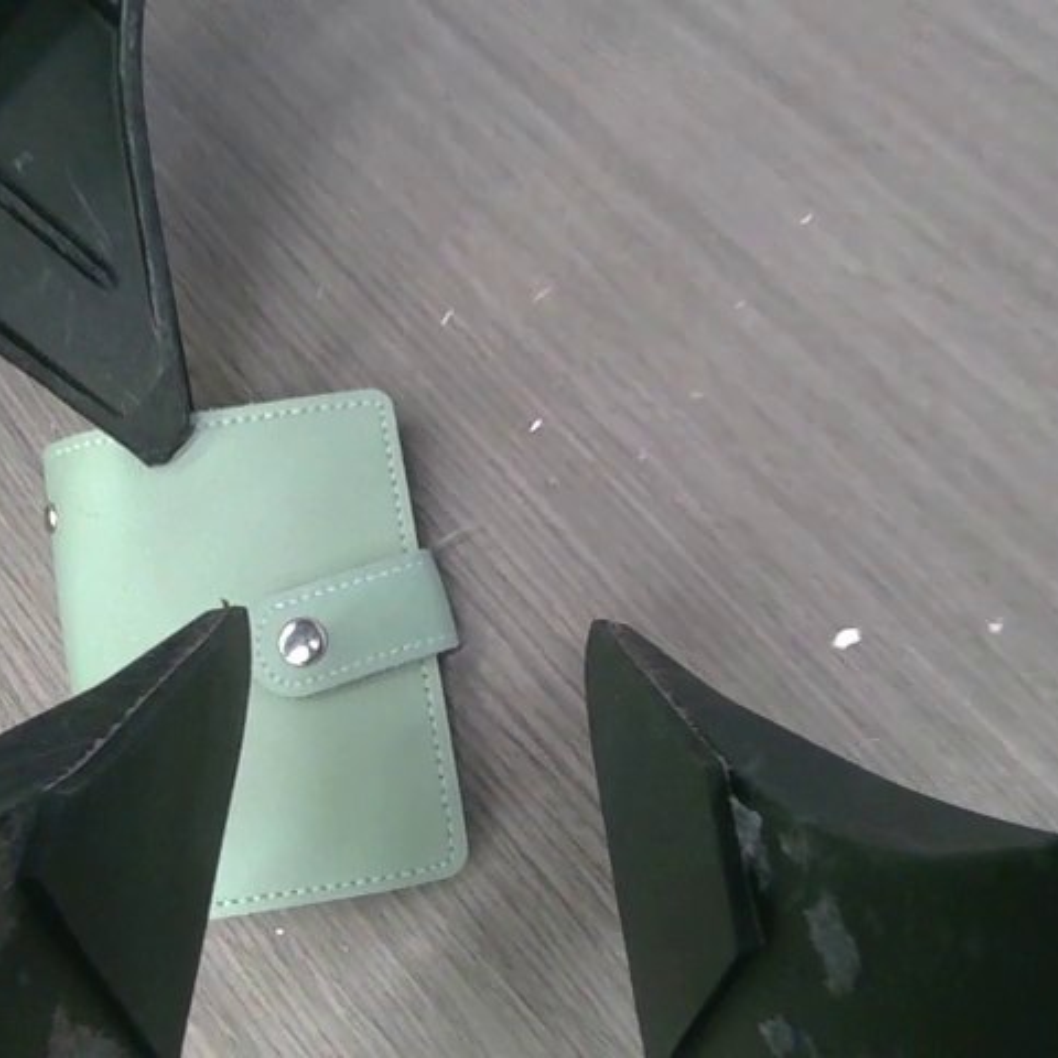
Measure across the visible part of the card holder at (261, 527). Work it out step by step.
Physical size ≈ 10.3 cm
Opposite edges: (222, 411), (304, 903)
Size in the image = sqrt((304 - 222)^2 + (903 - 411)^2) = 499 px
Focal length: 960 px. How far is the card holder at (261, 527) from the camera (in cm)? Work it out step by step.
Distance from the camera = focal length * physical size / size in the image = 960 * 10.3 / 499 = 19.8 cm
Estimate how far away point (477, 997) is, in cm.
19.4
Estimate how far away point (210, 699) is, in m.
0.128
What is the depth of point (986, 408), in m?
0.203
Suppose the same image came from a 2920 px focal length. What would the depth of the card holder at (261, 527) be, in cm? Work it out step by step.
Distance from the camera = focal length * physical size / size in the image = 2920 * 10.3 / 499 = 60.3 cm
